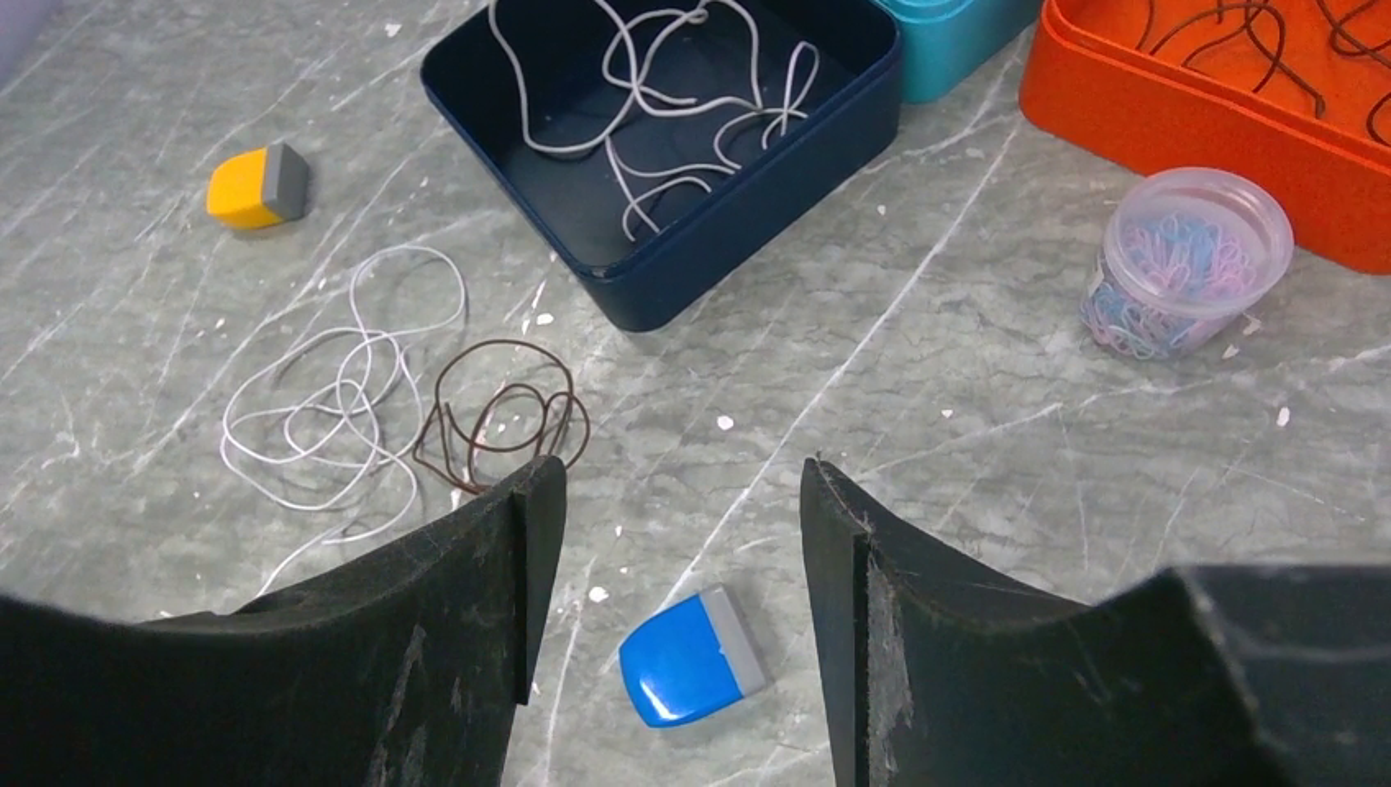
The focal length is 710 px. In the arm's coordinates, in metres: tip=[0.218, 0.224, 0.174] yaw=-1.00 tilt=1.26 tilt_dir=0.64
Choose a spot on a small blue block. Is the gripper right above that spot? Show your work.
Small blue block: pixel (688, 659)
Going straight down, the gripper lands at: (778, 577)
Error right in the image ≈ -0.033 m
Error up in the image ≈ -0.033 m
Image right, in the arm's axes = (cos(yaw), sin(yaw)) = (cos(-1.00), sin(-1.00)) = (0.540, -0.841)
Image up, in the arm's axes = (-sin(yaw), cos(yaw)) = (0.841, 0.540)
Move = error right × image right + error up × image up = -0.033 × (0.540, -0.841) + (-0.033) × (0.841, 0.540) = (-0.046, 0.010) m
New position = tip + move = (0.218, 0.224) + (-0.046, 0.010) = (0.172, 0.234) m
Distance to move = √((-0.046)² + 0.010²) = 0.047 m
Lined up (within 0.02 m)? 0.047 ≥ 0.02, so no
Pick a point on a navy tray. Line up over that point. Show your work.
Navy tray: pixel (645, 277)
Going straight down, the gripper lands at: (778, 577)
Error right in the image ≈ -0.048 m
Error up in the image ≈ 0.123 m
Image right, in the arm's axes = (cos(yaw), sin(yaw)) = (cos(-1.00), sin(-1.00)) = (0.540, -0.841)
Image up, in the arm's axes = (-sin(yaw), cos(yaw)) = (0.841, 0.540)
Move = error right × image right + error up × image up = -0.048 × (0.540, -0.841) + 0.123 × (0.841, 0.540) = (0.078, 0.107) m
New position = tip + move = (0.218, 0.224) + (0.078, 0.107) = (0.296, 0.331) m
Distance to move = √(0.078² + 0.107²) = 0.132 m
Lined up before moving (within 0.02 m)? 0.132 ≥ 0.02, so no
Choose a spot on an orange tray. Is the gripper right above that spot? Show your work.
Orange tray: pixel (1162, 115)
Going straight down, the gripper lands at: (778, 577)
Error right in the image ≈ 0.174 m
Error up in the image ≈ 0.181 m
Image right, in the arm's axes = (cos(yaw), sin(yaw)) = (cos(-1.00), sin(-1.00)) = (0.540, -0.841)
Image up, in the arm's axes = (-sin(yaw), cos(yaw)) = (0.841, 0.540)
Move = error right × image right + error up × image up = 0.174 × (0.540, -0.841) + 0.181 × (0.841, 0.540) = (0.246, -0.049) m
New position = tip + move = (0.218, 0.224) + (0.246, -0.049) = (0.464, 0.175) m
Distance to move = √(0.246² + (-0.049)²) = 0.251 m
Lined up (within 0.02 m)? 0.251 ≥ 0.02, so no
